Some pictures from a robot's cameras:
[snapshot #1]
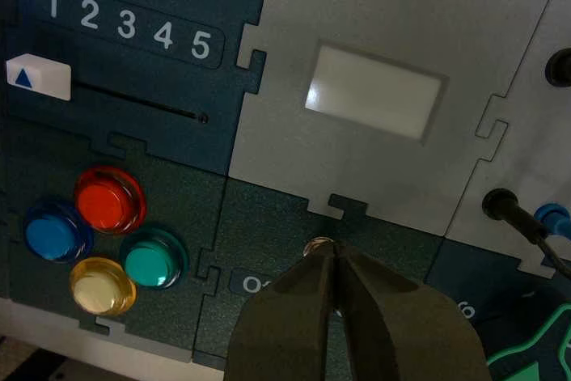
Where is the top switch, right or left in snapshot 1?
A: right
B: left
B
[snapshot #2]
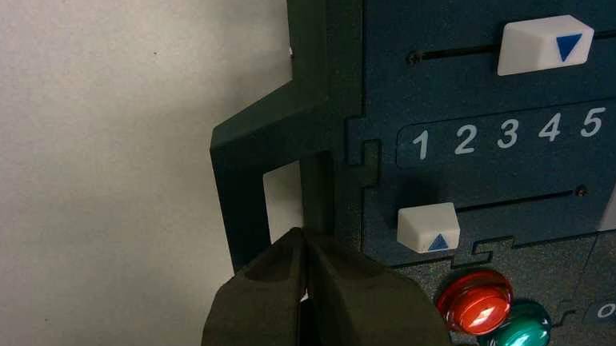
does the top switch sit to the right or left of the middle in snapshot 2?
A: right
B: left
A
